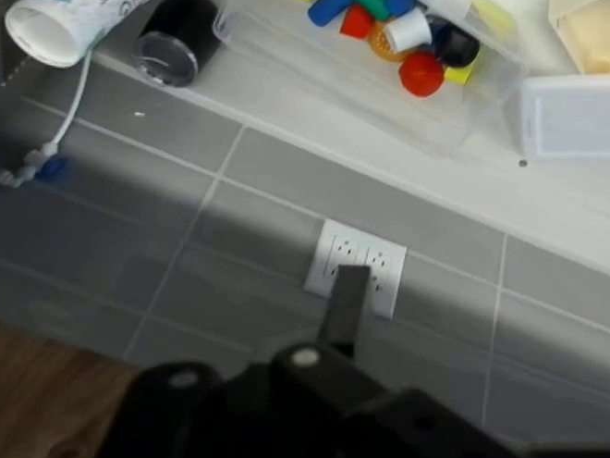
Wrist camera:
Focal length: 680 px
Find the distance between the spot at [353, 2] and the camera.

Roughly 72.0 centimeters from the viewpoint.

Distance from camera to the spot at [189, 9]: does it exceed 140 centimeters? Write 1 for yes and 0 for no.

0

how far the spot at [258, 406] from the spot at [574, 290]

About 81.0 centimeters apart.

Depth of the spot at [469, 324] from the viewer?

About 78.0 centimeters.

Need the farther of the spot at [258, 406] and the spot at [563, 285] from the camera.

Looks like the spot at [563, 285].

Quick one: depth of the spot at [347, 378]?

Around 11.0 centimeters.

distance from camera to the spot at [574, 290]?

Depth: 84.0 centimeters.

